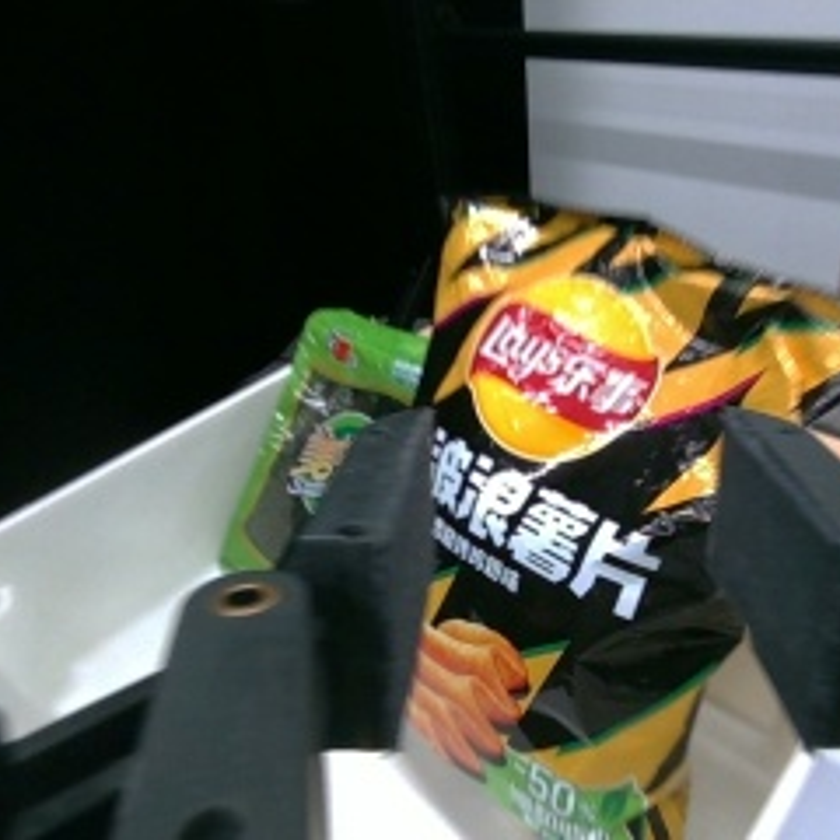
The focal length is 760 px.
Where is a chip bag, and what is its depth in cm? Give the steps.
Position in the image: (603, 334)
Edge pixels: (479, 780), (695, 249)
Size in pixels = sqrt((695 - 479)^2 + (780 - 249)^2) = 573 px
Actual size ≈ 17.8 cm
Distance = focal length * actual size / size in pixels = 760 * 17.8 / 573 = 23.6 cm
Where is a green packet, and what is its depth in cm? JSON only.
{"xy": [358, 358], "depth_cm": 34.8}
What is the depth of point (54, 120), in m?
1.078
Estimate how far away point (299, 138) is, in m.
1.391
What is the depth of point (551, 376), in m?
0.227
